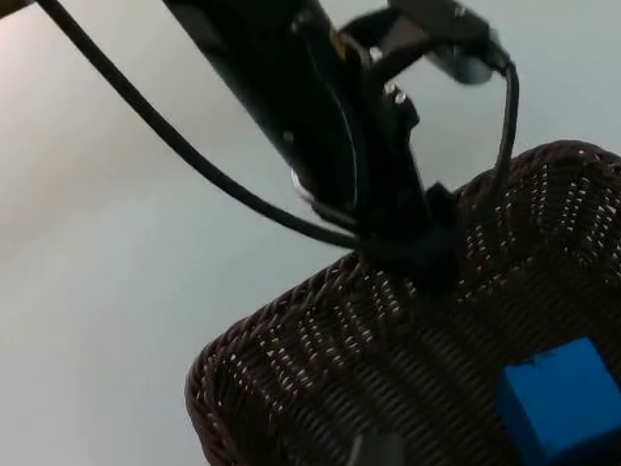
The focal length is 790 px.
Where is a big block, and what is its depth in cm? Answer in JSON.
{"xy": [565, 406], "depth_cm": 40.8}
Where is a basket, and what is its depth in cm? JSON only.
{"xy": [371, 368], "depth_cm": 48.6}
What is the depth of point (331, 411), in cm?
47.3
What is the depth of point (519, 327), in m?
0.495
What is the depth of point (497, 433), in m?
0.458
